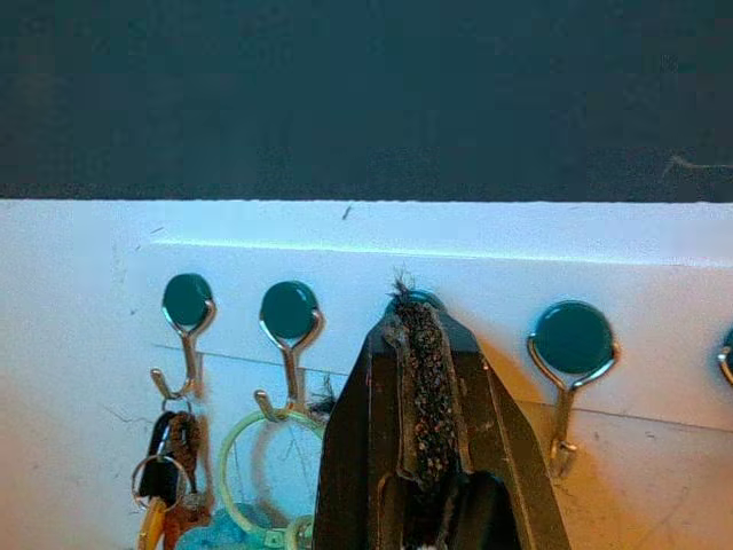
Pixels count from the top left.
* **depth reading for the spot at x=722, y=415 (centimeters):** 10.7
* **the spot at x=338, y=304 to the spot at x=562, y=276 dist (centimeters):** 6.6
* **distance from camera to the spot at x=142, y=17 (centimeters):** 17.8
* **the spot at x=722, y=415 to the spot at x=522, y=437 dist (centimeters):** 6.8
